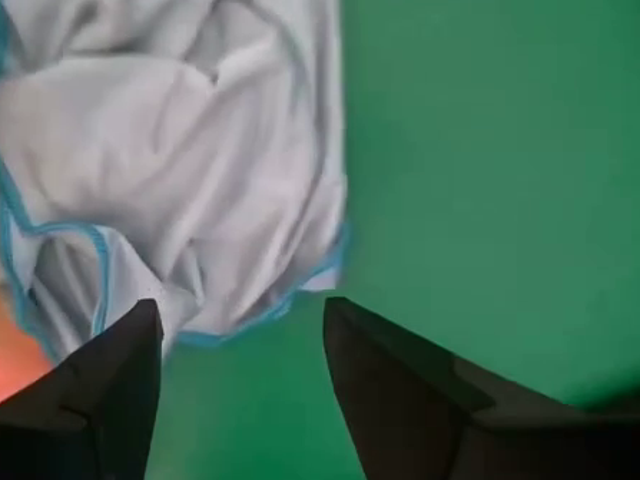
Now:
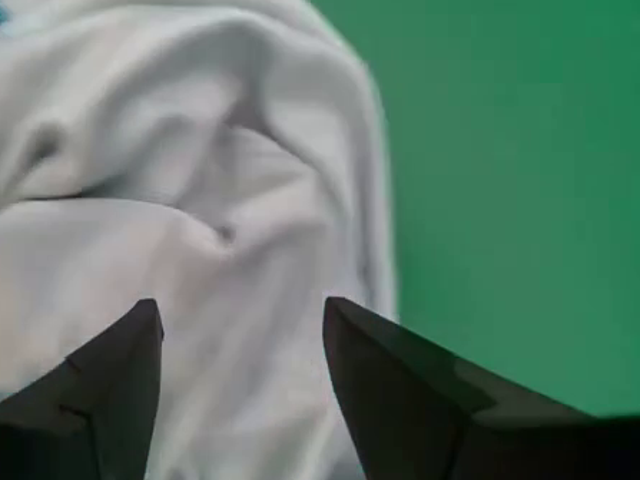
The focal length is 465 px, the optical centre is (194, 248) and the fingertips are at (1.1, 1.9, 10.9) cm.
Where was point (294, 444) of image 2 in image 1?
[261, 247]
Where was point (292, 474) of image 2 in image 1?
[258, 271]
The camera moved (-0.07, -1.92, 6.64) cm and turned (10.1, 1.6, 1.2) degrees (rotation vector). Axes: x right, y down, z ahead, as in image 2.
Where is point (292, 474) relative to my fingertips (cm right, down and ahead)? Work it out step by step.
Match in image 1: (258, 271)
Lens distortion: small
With the camera's turn undone = (258, 271) rotated by (-10.1, -1.6, -1.2) degrees = (248, 353)
Shift in y = 353 - 474 = -121 px
Pixels from centre = 353 - 248 = 105 px
Depth = (focal length × move down - pixels from centre × move ahead) / shift = (465 × (-1.92) - 105 × 6.64) / (-121) = (-892.8 - 697.2) / (-121) = -1590 / (-121) = 13.1 cm
Right of the camera = (x - centre x) × depth / focal length = (292 - 194) × 13.1 / 465 = 2.8 cm
Down from the camera = (y - centre y) × depth / focal length = (474 - 248) × 13.1 / 465 = 6.4 cm
From the fingertips = (right, down, depth) - fingertips = (2.8, 6.4, 13.1) - (1.1, 1.9, 10.9) = (1.7, 4.5, 2.2) cm
Would closing now pinch that exact spot? no
